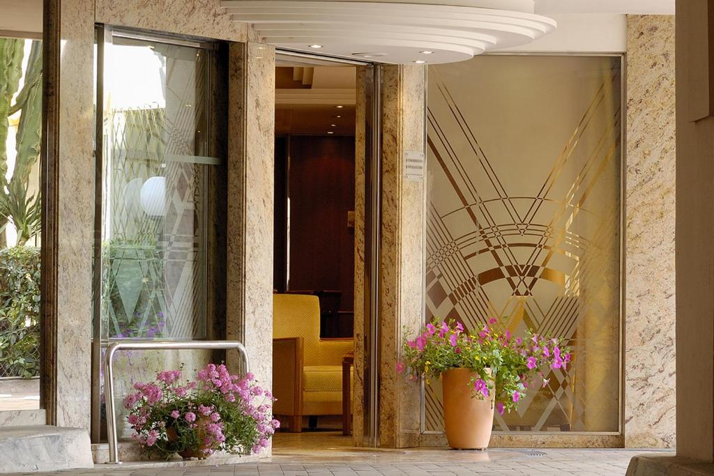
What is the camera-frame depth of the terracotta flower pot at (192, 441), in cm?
1108.4
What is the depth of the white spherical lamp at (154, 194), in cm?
1196.9
